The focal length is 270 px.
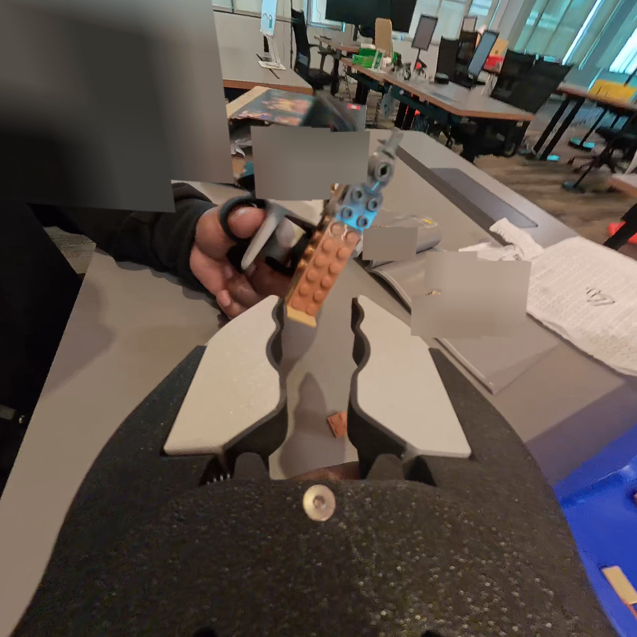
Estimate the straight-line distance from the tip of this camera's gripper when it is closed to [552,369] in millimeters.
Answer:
280

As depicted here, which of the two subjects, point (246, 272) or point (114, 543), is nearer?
point (114, 543)

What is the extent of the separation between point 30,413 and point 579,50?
779.1 cm

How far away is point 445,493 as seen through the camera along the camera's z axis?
0.052m

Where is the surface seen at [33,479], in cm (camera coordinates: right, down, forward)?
(-17.8, 10.1, 16.7)

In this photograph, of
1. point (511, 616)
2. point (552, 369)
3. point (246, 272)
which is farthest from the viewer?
point (552, 369)

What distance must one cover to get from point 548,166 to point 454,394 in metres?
5.117

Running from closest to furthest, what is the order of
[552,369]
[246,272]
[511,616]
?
1. [511,616]
2. [246,272]
3. [552,369]

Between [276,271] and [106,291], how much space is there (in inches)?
7.76

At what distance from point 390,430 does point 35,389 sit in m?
0.281

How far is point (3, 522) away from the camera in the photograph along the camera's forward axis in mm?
153

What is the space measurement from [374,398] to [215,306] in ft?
0.802

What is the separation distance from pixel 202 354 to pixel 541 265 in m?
0.445

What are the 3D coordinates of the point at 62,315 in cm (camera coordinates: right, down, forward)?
(-24.0, -0.3, 25.1)

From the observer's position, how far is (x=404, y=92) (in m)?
2.562

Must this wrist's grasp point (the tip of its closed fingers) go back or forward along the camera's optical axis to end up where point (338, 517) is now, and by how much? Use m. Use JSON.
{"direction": "back", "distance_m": 0.096}

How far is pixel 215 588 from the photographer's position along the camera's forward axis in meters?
0.040

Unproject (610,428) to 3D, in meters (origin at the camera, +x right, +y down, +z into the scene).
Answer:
(0.261, 0.099, 0.239)

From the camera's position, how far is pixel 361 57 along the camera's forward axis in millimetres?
2978

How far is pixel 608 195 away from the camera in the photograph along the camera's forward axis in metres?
3.146

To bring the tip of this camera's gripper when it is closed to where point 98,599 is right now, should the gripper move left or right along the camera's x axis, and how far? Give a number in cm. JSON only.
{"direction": "left", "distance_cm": 3.2}

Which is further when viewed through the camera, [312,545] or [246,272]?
[246,272]

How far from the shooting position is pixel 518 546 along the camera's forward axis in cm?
4.7

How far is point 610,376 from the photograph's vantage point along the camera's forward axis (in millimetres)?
278

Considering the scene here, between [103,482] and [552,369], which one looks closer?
[103,482]

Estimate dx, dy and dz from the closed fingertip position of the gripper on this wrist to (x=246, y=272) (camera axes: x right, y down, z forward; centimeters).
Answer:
(-5.9, -2.8, 7.7)

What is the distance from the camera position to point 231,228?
0.182 metres
